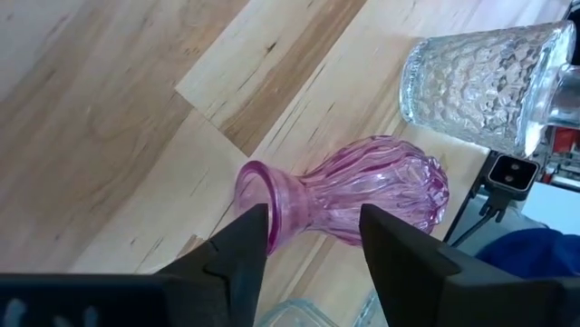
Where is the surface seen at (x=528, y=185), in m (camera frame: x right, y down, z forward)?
(0.285, 0.024, 0.349)

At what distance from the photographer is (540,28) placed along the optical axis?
0.498 feet

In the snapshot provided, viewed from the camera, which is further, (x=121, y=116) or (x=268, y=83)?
(x=268, y=83)

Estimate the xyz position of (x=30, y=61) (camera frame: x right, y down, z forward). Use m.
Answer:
(-0.067, -0.027, 0.075)

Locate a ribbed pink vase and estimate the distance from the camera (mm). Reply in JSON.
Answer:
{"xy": [390, 185], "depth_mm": 140}

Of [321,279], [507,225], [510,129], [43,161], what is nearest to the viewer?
[43,161]

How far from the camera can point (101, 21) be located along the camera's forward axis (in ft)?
0.268

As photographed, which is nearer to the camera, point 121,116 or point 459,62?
point 121,116

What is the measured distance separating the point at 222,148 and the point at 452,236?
1.167 feet

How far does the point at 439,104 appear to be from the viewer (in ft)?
0.573

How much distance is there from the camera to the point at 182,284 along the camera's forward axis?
3.8cm

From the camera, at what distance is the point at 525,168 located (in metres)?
0.357

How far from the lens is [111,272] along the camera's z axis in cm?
10.4

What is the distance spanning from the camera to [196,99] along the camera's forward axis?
0.349 feet

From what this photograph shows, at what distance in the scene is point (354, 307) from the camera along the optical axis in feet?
0.818

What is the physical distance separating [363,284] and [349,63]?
18.3 cm
